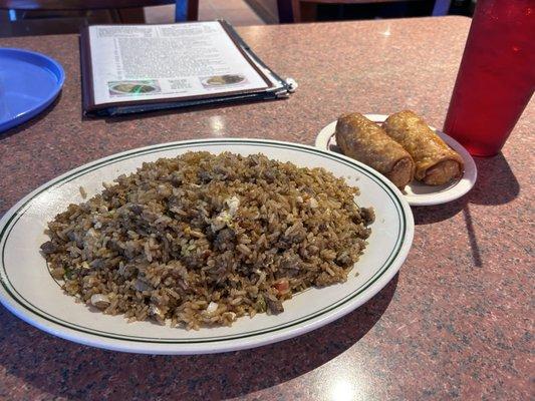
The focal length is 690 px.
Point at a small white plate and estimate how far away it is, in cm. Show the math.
Pixel: (416, 186)
Edges: (319, 132), (470, 188)
Size in the image = √((470 − 319)² + (188 − 132)²) = 161 px
True size ≈ 14.8 cm
Distance from the camera = focal length × true size ÷ size in the image = 690 × 14.8 ÷ 161 = 63.4 cm
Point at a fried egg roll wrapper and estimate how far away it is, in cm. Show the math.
Pixel: (374, 148)
Edges: (338, 119), (412, 177)
Size in the image = √((412 − 338)² + (177 − 119)²) = 94 px
True size ≈ 8.8 cm
Distance from the camera = focal length × true size ÷ size in the image = 690 × 8.8 ÷ 94 = 64.6 cm
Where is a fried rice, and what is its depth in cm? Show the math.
Pixel: (207, 240)
Edges: (44, 255), (372, 219)
Size in the image = √((372 − 44)² + (255 − 219)²) = 330 px
True size ≈ 25.5 cm
Distance from the camera = focal length × true size ÷ size in the image = 690 × 25.5 ÷ 330 = 53.3 cm
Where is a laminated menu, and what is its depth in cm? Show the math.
Pixel: (171, 67)
Edges: (82, 65), (291, 83)
Size in the image = √((291 − 82)² + (83 − 65)²) = 210 px
True size ≈ 25.4 cm
Distance from the camera = focal length × true size ÷ size in the image = 690 × 25.4 ÷ 210 = 83.5 cm
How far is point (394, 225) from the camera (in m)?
0.559
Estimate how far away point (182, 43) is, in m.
0.916
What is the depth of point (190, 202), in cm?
54.0
